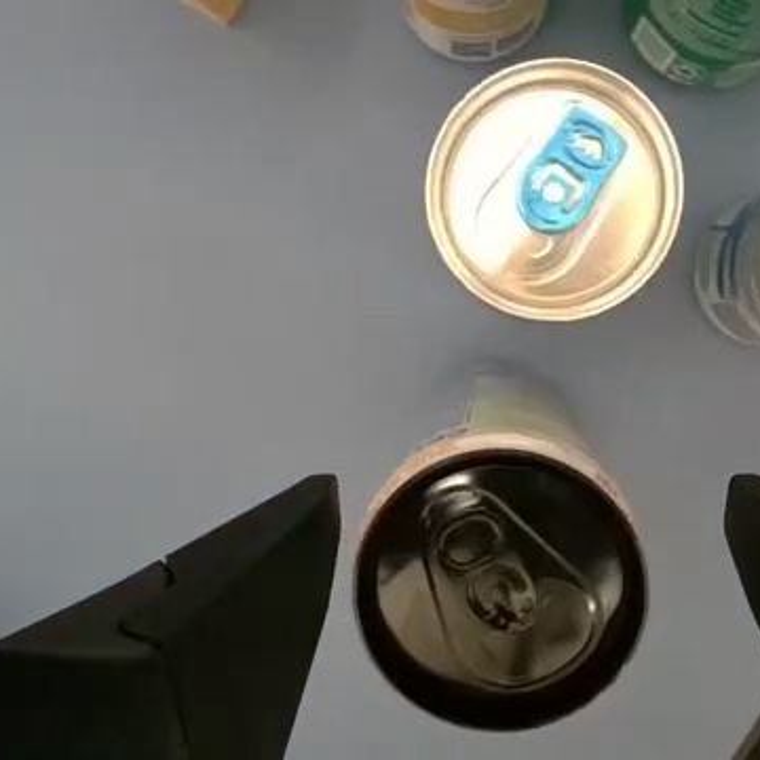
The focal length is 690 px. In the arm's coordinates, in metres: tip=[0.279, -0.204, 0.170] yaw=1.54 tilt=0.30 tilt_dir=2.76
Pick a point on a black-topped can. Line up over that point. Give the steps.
Black-topped can: pixel (501, 581)
Going straight down, the gripper lands at: (515, 482)
Error right in the image ≈ -0.002 m
Error up in the image ≈ -0.019 m
Image right, in the arm's axes = (cos(yaw), sin(yaw)) = (cos(1.54), sin(1.54)) = (0.031, 1.000)
Image up, in the arm's axes = (-sin(yaw), cos(yaw)) = (-1.000, 0.031)
Move = error right * image right + error up * image up = -0.002 * (0.031, 1.000) + (-0.019) * (-1.000, 0.031) = (0.019, -0.003) m
Target = tip + move = (0.279, -0.204) + (0.019, -0.003) = (0.298, -0.207) m
Length of the move = sqrt(0.019^2 + (-0.003)^2) = 0.019 m
Lined up before moving (within 0.02 m)? 0.019 < 0.02, so yes
